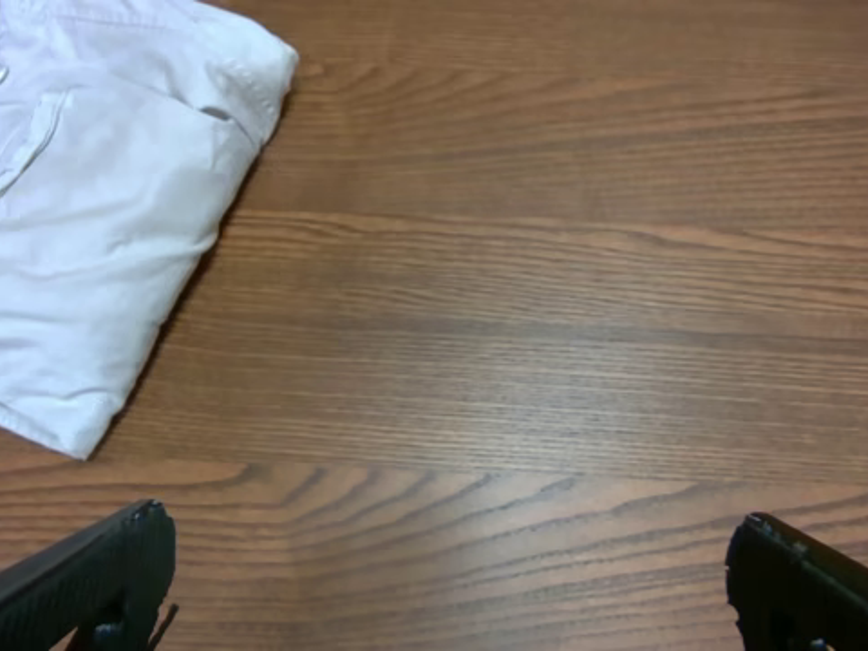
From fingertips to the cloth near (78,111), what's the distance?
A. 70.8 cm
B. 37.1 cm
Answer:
B.
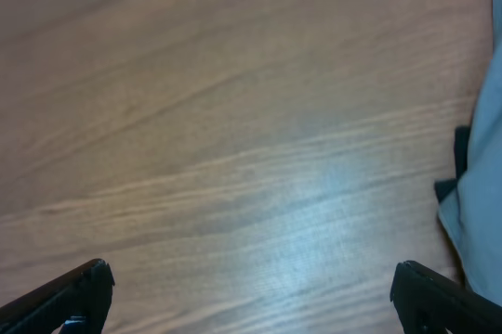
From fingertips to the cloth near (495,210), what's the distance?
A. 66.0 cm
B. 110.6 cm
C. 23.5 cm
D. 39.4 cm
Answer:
C.
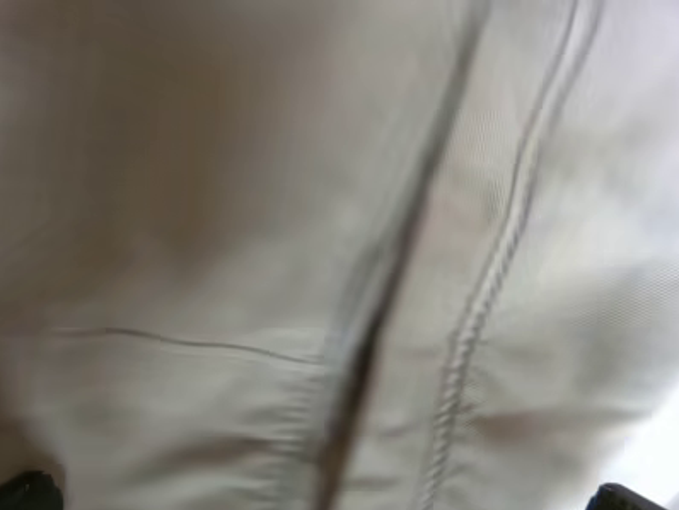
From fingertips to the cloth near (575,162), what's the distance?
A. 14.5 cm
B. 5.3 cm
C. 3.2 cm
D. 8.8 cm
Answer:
D.
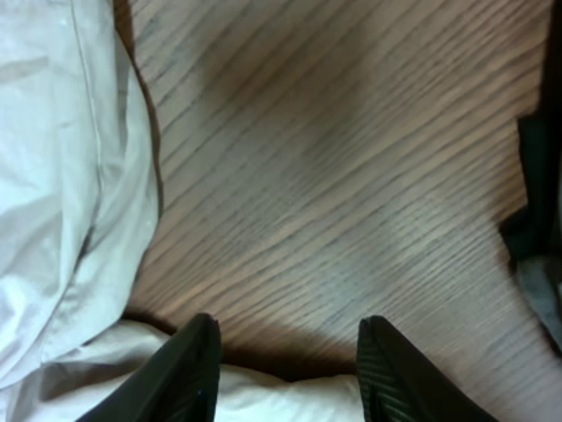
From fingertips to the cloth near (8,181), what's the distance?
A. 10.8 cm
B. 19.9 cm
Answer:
B.
